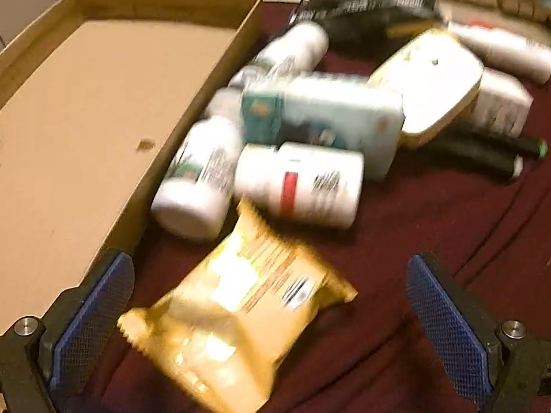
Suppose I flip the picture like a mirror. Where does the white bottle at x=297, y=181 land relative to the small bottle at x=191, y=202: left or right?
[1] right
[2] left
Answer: [2] left
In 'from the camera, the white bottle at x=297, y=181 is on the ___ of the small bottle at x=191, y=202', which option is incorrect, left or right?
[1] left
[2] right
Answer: [1] left
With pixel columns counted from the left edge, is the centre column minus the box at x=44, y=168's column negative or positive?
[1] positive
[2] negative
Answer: [1] positive
